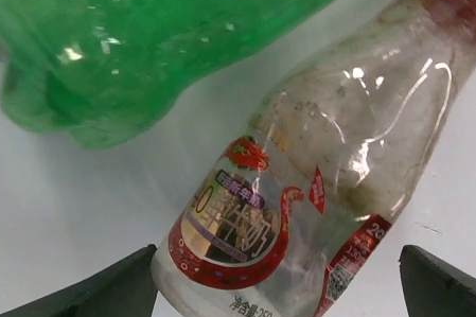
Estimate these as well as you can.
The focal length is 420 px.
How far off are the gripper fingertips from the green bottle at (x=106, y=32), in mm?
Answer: roughly 88 millimetres
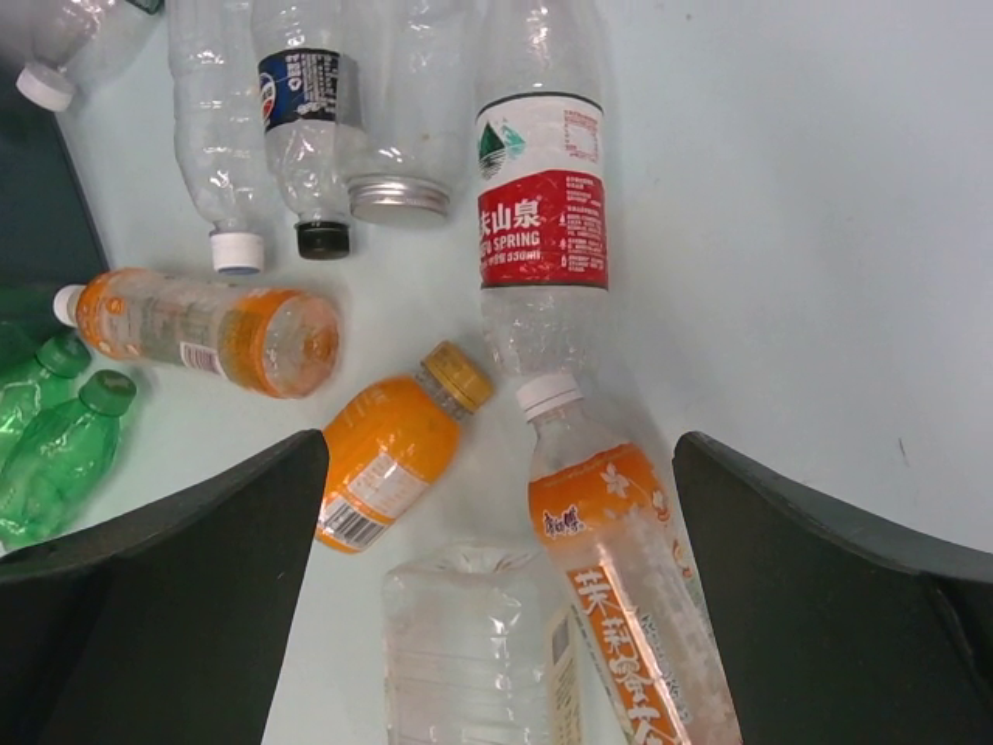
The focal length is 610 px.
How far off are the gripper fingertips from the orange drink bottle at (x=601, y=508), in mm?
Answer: roughly 122 millimetres
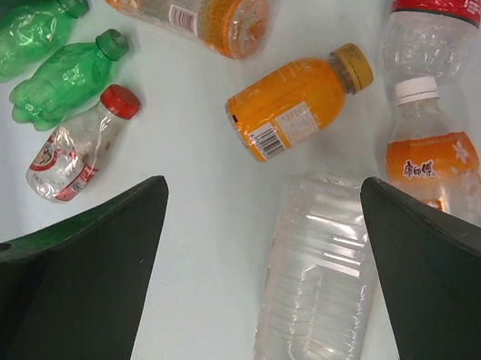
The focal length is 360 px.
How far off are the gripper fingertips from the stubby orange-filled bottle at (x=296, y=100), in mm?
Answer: roughly 135 millimetres
